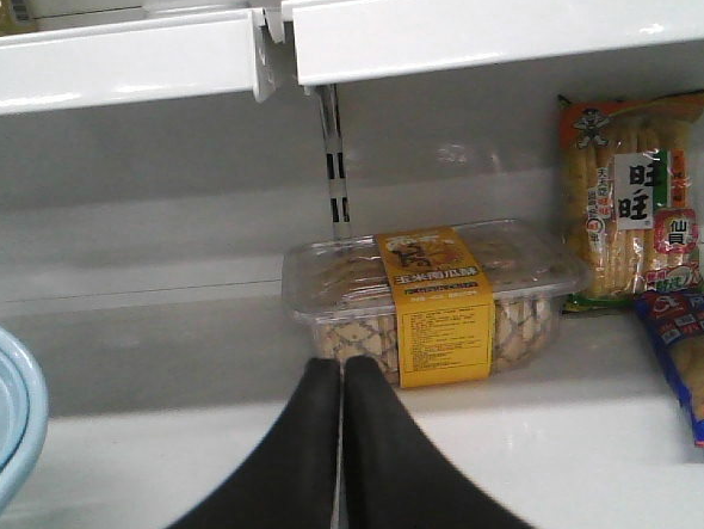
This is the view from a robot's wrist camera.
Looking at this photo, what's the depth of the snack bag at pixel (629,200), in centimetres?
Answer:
54.8
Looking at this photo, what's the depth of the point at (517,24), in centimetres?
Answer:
21.1
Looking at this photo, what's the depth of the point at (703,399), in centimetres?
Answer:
39.6
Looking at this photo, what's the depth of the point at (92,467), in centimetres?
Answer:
44.7
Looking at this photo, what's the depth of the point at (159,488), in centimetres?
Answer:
42.0
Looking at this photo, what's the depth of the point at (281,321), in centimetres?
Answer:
62.4
